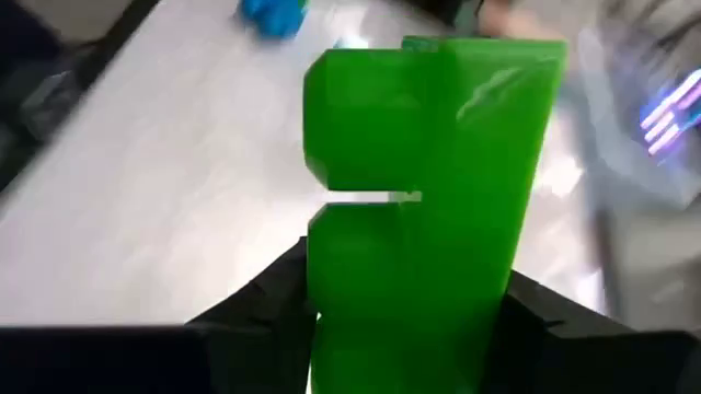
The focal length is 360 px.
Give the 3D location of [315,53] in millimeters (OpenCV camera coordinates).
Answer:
(-45, -193, 472)

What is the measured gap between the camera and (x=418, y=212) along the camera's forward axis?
7.0 cm

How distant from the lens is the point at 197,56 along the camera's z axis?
0.393m

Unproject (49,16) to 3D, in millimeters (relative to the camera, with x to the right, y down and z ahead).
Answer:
(-291, -176, 341)

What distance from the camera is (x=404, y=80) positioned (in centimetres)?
6.4

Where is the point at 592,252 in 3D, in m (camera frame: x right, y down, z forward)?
(0.394, 0.089, 0.569)

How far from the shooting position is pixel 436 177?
0.067 metres

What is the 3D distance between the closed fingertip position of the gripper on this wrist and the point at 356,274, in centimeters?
3.6

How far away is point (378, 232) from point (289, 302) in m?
0.023

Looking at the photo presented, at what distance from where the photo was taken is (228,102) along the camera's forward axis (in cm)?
38.8

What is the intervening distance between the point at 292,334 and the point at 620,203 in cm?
67.5

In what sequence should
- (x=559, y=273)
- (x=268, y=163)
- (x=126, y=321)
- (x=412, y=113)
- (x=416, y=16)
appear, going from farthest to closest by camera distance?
(x=416, y=16)
(x=559, y=273)
(x=268, y=163)
(x=126, y=321)
(x=412, y=113)

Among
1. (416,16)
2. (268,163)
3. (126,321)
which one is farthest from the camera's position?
(416,16)

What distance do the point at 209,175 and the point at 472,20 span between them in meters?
0.517

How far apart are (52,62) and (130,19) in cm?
9.5

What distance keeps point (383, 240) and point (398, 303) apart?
14 millimetres

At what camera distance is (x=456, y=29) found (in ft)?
2.031

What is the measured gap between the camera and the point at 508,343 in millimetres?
71

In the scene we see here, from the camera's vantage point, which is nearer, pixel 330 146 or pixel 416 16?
pixel 330 146

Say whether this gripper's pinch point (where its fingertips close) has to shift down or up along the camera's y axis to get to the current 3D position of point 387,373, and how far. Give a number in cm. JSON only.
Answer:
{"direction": "down", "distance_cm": 2.2}

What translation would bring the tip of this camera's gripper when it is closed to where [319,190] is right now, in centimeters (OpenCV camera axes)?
(-4.4, -2.6, 28.8)

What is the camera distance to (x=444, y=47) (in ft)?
0.202

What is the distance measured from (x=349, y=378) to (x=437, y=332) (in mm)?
24

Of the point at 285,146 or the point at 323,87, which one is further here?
the point at 285,146

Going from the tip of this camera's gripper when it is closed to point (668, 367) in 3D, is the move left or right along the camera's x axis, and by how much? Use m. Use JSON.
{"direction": "right", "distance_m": 0.025}

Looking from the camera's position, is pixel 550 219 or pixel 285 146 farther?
pixel 550 219

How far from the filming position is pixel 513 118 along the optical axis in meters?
0.063
